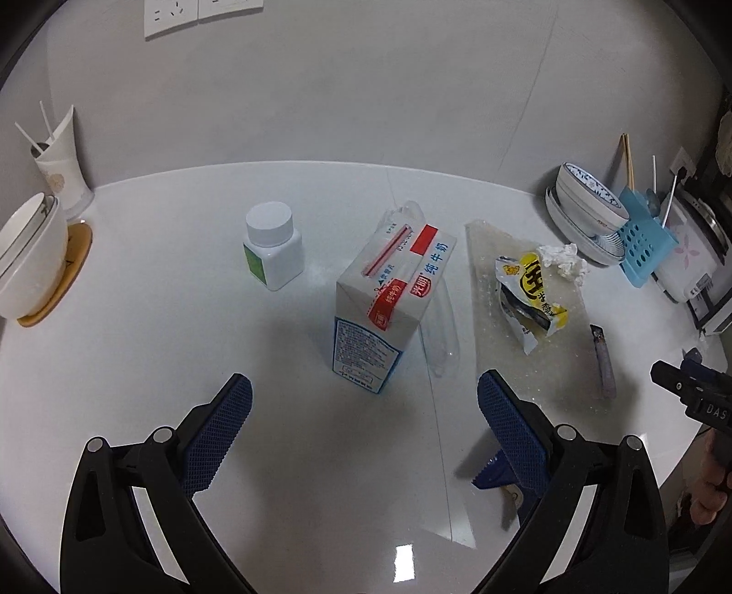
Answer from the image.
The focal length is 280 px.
farther object (the point at x=538, y=180 | the point at x=360, y=289) = point at x=538, y=180
the point at x=161, y=390 depth from viewpoint (cm) = 17.2
Distance (the point at x=487, y=502, the point at x=280, y=255) (cm) = 25.1
camera depth of the point at x=358, y=115 (cm) = 32.1
